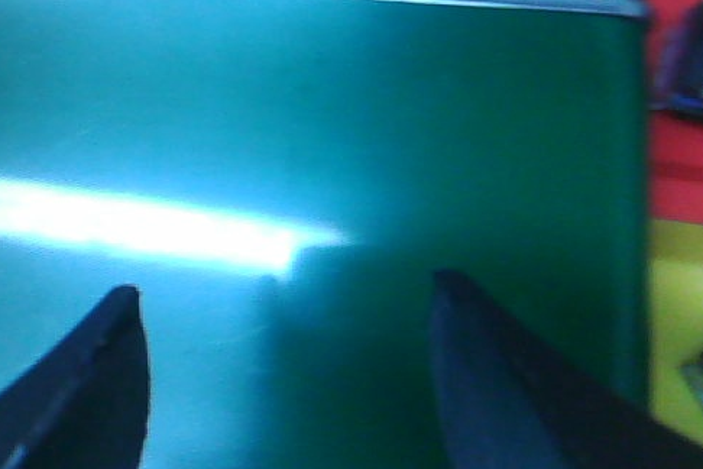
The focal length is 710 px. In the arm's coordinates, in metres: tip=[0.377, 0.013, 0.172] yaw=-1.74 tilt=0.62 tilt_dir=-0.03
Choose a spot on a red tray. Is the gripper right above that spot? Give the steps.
Red tray: pixel (697, 162)
Spot straight below the gripper: (327, 330)
Gap right in the picture ≈ 0.131 m
Gap up in the picture ≈ 0.055 m
Picture right, in the arm's axes = (cos(yaw), sin(yaw)) = (cos(-1.74), sin(-1.74)) = (-0.168, -0.986)
Picture up, in the arm's axes = (-sin(yaw), cos(yaw)) = (0.986, -0.168)
Move = gap right * picture right + gap up * picture up = 0.131 * (-0.168, -0.986) + 0.055 * (0.986, -0.168) = (0.032, -0.138) m
New position = tip + move = (0.377, 0.013) + (0.032, -0.138) = (0.409, -0.125) m
Distance to move = sqrt(0.032^2 + (-0.138)^2) = 0.142 m
Lined up (within 0.02 m)? 0.142 >= 0.02, so no
